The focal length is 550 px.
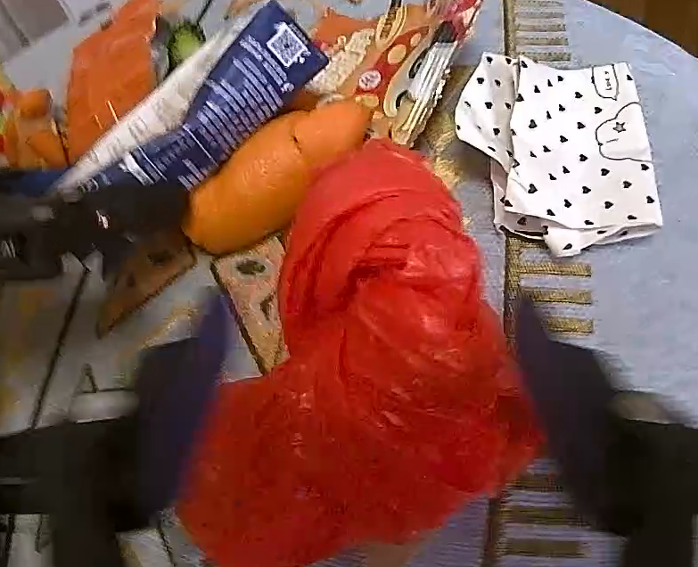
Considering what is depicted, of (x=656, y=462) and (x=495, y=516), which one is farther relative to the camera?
(x=495, y=516)

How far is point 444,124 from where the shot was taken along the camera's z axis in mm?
224

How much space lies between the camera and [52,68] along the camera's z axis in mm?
346

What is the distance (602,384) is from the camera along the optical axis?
8.7 centimetres

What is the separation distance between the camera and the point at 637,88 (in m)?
0.206

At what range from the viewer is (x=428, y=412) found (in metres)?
0.102

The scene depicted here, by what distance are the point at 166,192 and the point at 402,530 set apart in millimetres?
145

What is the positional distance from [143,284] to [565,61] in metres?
0.214

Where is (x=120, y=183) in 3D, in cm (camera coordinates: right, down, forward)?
(-8.2, -3.3, 18.4)

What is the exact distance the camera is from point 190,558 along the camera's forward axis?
0.173 m

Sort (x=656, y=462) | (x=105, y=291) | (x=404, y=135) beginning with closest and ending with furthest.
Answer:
(x=656, y=462)
(x=404, y=135)
(x=105, y=291)

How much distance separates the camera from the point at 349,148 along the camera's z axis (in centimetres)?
20.6

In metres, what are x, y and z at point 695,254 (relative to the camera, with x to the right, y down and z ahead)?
(0.123, -0.005, 0.170)

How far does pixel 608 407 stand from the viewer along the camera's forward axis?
8.1 cm

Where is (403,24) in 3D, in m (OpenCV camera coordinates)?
(0.026, -0.126, 0.248)

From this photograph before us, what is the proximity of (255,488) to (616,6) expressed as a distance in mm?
405

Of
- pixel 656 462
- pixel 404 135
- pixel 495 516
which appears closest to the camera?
pixel 656 462

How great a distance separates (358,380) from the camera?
0.337ft

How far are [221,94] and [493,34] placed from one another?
5.34 inches

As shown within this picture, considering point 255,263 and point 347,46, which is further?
point 347,46

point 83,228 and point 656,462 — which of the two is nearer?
point 656,462

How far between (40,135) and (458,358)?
0.891 feet

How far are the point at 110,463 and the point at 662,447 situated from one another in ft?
0.271
